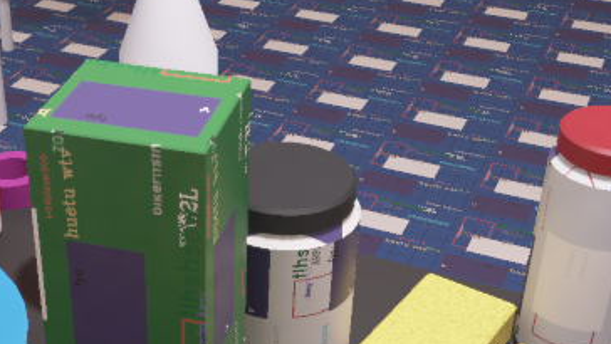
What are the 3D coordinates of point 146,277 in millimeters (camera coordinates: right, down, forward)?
(-66, 44, 443)

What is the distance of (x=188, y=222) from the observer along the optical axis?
16.70 inches

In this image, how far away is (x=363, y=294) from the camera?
68.3cm

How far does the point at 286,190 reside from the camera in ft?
1.751

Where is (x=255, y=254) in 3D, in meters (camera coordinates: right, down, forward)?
(-0.024, 0.040, 0.528)

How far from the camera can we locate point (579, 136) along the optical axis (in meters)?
0.567

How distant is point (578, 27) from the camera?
109.16 inches

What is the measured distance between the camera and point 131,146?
0.412 metres

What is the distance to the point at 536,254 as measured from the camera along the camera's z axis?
60.9cm

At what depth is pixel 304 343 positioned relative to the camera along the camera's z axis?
556 millimetres

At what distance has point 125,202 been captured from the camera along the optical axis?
0.426 metres

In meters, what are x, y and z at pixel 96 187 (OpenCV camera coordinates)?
(-0.083, 0.006, 0.425)
